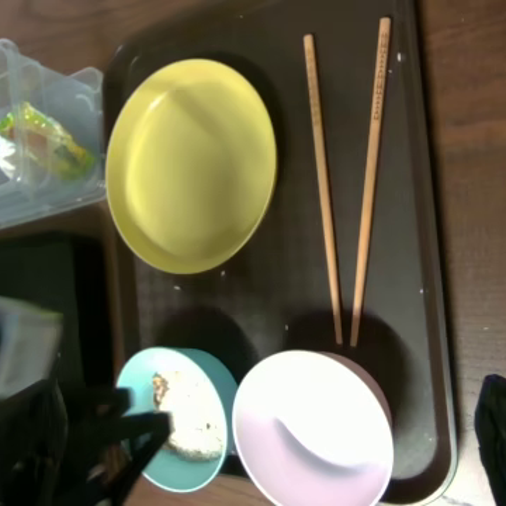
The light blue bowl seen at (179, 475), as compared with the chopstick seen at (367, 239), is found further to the left in the image.
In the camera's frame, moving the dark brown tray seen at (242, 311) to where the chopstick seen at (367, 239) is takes 9.4 cm to the right, 6.0 cm up and 5.6 cm back.
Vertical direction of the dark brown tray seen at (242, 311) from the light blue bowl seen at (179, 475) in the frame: up
